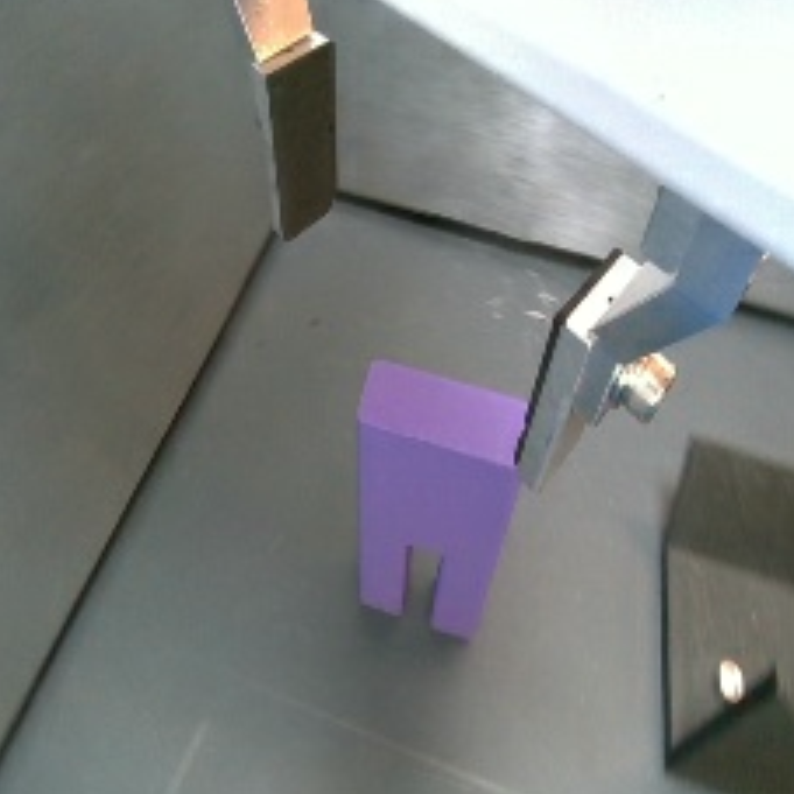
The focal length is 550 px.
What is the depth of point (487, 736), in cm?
22.2
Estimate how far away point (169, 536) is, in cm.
26.0
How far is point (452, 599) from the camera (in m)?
0.221
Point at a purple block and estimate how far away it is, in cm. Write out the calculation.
Location: (438, 473)
Endpoints: (362, 484), (508, 521)
Size in the image = √((508 - 362)² + (521 - 484)²) = 151 px
Real size ≈ 4.9 cm
Depth = focal length × real size / size in the image = 550 × 4.9 / 151 = 17.8 cm
